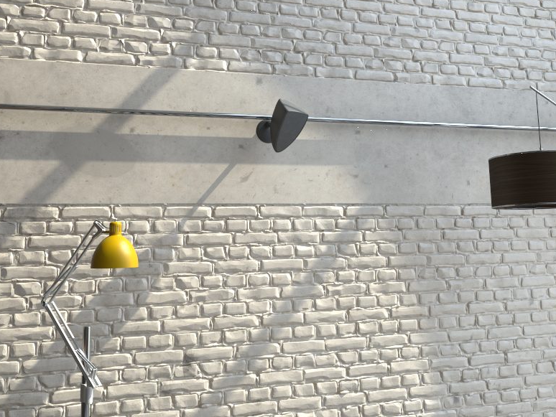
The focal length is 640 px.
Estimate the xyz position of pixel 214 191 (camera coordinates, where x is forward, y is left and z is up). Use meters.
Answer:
(3.64, 0.36, 0.10)

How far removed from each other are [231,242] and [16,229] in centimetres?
114

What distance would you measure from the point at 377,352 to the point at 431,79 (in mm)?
1762

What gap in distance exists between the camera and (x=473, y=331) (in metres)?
4.06

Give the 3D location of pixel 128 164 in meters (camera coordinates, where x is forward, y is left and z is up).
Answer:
(3.51, 0.83, 0.25)

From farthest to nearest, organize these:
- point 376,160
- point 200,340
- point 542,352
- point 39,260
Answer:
1. point 542,352
2. point 376,160
3. point 200,340
4. point 39,260

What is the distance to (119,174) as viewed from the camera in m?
3.50

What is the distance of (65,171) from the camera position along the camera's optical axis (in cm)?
342

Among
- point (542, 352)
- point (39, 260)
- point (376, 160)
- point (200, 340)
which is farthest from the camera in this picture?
point (542, 352)

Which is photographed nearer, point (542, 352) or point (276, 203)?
point (276, 203)

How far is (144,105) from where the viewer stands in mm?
3554

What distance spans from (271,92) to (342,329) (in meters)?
1.46

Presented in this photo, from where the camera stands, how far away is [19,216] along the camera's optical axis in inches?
132

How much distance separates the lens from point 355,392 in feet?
12.5

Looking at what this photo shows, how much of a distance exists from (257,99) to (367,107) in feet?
2.34

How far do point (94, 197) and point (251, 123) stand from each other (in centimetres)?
98

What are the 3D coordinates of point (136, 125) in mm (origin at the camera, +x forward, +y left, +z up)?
(3536, 793, 466)

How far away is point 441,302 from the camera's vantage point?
4009 mm

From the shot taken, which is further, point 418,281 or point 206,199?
point 418,281

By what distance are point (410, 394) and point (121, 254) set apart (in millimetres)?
2084

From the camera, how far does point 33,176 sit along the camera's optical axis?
3.37 m

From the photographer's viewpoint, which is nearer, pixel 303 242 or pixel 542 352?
pixel 303 242

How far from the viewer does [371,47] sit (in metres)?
3.99
